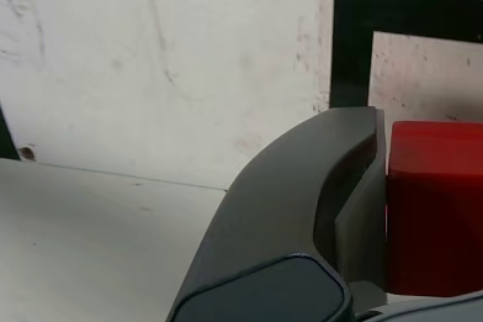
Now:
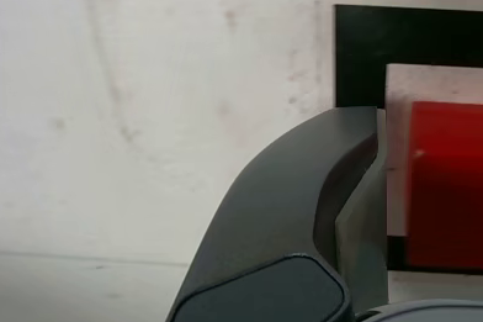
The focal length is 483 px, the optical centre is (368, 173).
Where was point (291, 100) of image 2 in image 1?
[298, 56]
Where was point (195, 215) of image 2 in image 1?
[217, 145]
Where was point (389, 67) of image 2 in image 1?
[375, 34]
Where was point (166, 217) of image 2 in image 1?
[194, 146]
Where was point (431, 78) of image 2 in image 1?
[407, 46]
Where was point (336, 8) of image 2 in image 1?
out of view
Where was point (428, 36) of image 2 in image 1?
[405, 12]
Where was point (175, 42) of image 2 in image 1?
[211, 5]
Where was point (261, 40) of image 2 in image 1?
[277, 7]
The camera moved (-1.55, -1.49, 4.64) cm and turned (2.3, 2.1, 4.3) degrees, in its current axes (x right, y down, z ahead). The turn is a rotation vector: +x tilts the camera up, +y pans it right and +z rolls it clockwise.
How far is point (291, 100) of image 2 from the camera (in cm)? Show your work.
Match in image 1: (298, 56)
Lens distortion: small
Without the rotation = (298, 56) rotated by (-2.3, -2.1, -4.3) degrees = (273, 82)
Disparity in x = 273 - 291 = -18 px
Pixels from centre = 273 - 368 = -95 px
Depth = (focal length * move right - pixels from centre * move ahead) / disparity = (483 * (-1.55) - (-95) * 4.64) / (-18) = (-748.65 - (-440.8)) / (-18) = -307.85 / (-18) = 17.1 cm
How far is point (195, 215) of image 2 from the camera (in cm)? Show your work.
Match in image 1: (217, 145)
Lens distortion: small
Without the rotation = (217, 145) rotated by (-2.3, -2.1, -4.3) degrees = (197, 176)
Disparity in y = 176 - 215 = -39 px
Pixels from centre = 176 - 173 = 3 px
Depth = (focal length * move down - pixels from centre * move ahead) / disparity = (483 * (-1.49) - 3 * 4.64) / (-39) = (-719.67 - 13.92) / (-39) = -733.59 / (-39) = 18.8 cm
